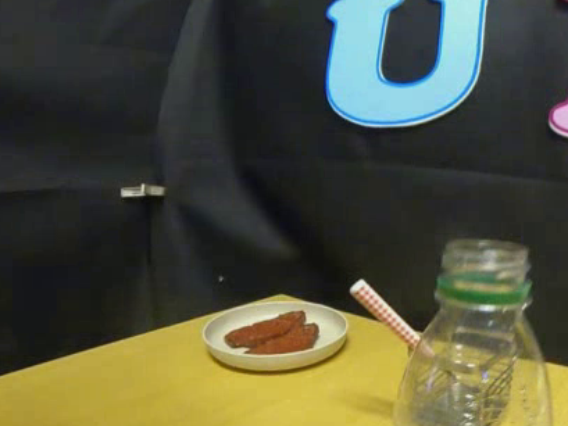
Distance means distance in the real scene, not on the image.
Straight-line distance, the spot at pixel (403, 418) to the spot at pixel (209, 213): 96.8 cm.
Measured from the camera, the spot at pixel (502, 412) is 11.5 cm away.
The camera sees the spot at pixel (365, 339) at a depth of 61.8 cm.
